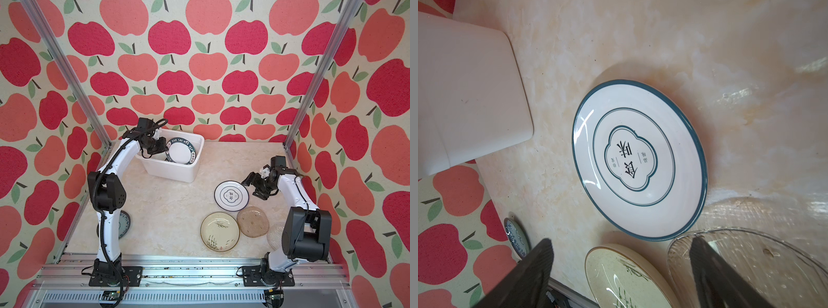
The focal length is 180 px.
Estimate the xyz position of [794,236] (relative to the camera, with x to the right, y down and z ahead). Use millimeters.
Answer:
(137, 62, 144)

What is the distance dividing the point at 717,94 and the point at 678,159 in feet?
0.212

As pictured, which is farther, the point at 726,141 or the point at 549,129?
the point at 549,129

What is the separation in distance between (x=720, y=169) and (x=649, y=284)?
0.668 ft

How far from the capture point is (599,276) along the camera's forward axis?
12.22 inches

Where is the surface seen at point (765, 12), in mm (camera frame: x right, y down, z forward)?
(94, -88, 113)

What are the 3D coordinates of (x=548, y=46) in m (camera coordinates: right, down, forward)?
(-0.109, -0.145, 0.247)

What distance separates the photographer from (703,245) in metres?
0.087

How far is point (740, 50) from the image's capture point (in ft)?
0.416

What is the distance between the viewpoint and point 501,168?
0.524m

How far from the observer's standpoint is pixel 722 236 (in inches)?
7.06

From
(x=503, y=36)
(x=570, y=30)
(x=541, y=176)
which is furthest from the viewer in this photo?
(x=541, y=176)

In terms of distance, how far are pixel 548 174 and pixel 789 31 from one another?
37.6 centimetres

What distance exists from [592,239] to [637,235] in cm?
13.9

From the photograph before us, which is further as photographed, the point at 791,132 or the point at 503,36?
the point at 503,36

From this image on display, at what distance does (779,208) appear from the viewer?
0.144 m

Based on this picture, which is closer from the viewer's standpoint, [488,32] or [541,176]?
[488,32]

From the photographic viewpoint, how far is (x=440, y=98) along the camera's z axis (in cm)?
22.4

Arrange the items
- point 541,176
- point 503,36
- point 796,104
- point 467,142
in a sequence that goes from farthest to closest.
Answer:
point 541,176, point 503,36, point 467,142, point 796,104

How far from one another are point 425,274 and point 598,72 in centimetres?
86.8

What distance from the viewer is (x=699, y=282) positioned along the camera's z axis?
0.285ft

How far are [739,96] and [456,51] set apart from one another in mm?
351

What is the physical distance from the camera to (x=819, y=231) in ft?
0.437
